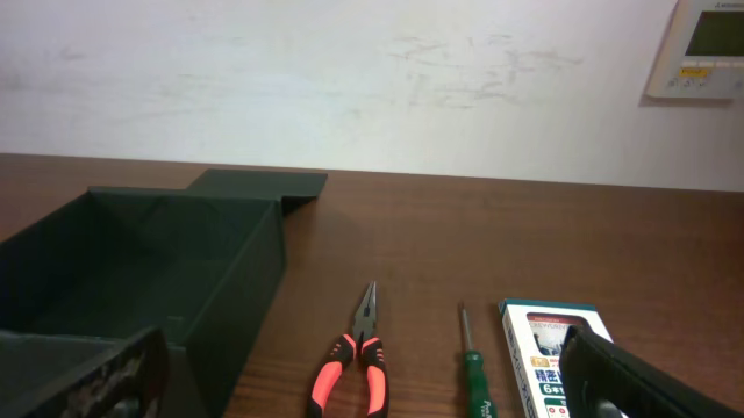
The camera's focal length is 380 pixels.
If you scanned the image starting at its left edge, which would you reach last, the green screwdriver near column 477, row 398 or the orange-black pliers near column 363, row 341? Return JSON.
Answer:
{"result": "the green screwdriver"}
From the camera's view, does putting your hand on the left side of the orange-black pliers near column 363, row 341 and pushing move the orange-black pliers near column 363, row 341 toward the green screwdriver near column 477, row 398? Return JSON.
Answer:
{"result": "yes"}
